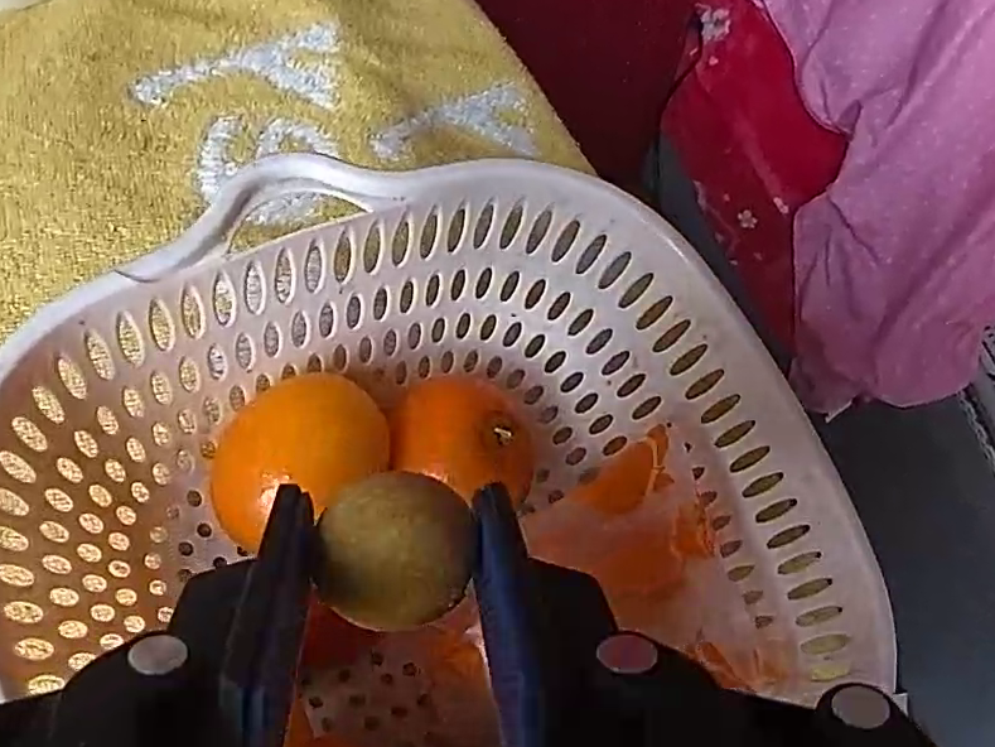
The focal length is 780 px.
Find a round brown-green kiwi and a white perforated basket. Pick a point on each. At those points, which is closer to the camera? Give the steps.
Round brown-green kiwi: at (395, 560), depth ~ 10.6 cm
White perforated basket: at (527, 276), depth ~ 18.9 cm
Compare the depths: 10.6 < 18.9
Closer to the camera: round brown-green kiwi
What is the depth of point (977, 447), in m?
0.785
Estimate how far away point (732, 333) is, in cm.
16.1
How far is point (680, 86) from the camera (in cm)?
109.9
